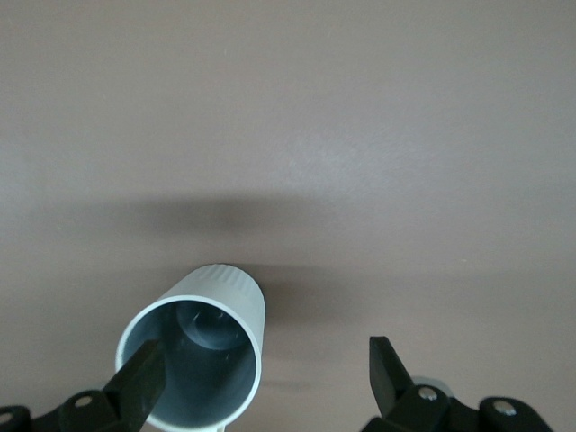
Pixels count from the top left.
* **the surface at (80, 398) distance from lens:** 10.4 cm
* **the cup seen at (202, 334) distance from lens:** 27.3 cm
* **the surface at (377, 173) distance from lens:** 27.7 cm
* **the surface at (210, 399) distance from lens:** 20.5 cm
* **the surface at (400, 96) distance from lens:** 27.2 cm
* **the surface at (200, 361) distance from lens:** 24.8 cm
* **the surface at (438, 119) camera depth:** 27.4 cm
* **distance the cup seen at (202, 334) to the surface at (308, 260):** 10.1 cm
